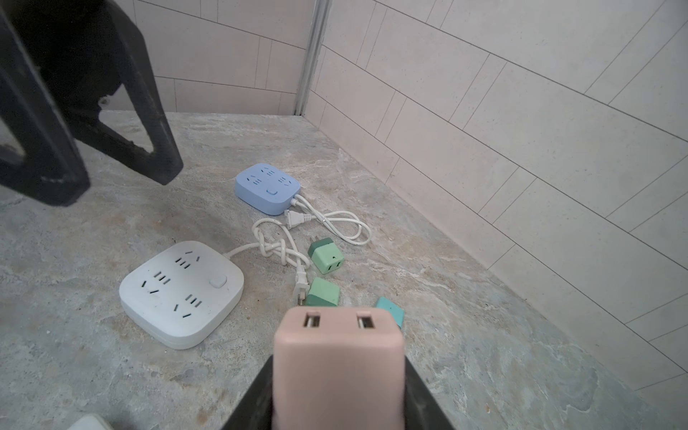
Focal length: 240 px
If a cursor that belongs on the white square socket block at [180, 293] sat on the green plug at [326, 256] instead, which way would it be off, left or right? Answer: Right
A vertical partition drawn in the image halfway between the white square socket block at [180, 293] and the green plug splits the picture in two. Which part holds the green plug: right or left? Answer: Right
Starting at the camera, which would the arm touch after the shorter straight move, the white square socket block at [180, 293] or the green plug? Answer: The white square socket block
